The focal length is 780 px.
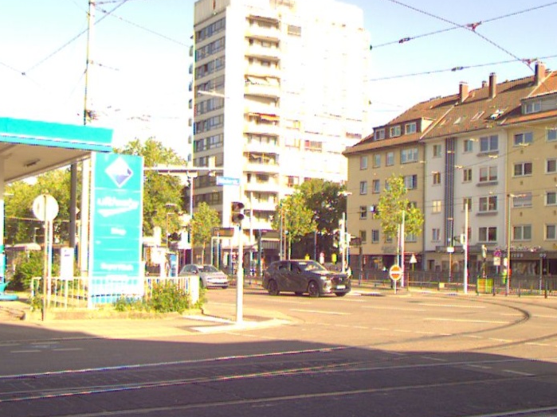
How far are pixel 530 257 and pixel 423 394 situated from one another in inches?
2661

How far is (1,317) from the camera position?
1645 centimetres

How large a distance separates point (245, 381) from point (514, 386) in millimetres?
2902

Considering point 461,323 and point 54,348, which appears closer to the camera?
point 54,348

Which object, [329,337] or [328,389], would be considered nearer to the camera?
[328,389]

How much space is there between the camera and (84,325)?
15809mm

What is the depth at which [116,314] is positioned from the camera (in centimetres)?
1791

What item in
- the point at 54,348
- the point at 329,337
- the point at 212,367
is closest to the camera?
the point at 212,367

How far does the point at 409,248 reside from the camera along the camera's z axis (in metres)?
79.6

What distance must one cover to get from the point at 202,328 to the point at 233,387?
317 inches

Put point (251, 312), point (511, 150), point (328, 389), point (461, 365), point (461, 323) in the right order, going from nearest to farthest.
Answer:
1. point (328, 389)
2. point (461, 365)
3. point (461, 323)
4. point (251, 312)
5. point (511, 150)

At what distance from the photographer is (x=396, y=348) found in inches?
473

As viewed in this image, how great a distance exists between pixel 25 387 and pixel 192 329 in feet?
26.0

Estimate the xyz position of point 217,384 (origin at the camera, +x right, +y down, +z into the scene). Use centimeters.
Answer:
(-65, 180, 817)

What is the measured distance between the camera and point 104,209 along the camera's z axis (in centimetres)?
1953

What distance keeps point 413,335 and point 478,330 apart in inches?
79.4

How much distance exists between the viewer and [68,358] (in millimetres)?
10098

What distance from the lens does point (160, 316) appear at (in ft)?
59.7

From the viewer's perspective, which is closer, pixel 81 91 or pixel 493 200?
pixel 81 91

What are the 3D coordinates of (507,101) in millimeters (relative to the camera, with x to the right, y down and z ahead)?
(21541, -9631, 76837)

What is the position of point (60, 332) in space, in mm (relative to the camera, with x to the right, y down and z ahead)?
(-4248, 2301, 14837)

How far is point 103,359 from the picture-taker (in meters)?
10.2

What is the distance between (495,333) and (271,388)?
808 centimetres
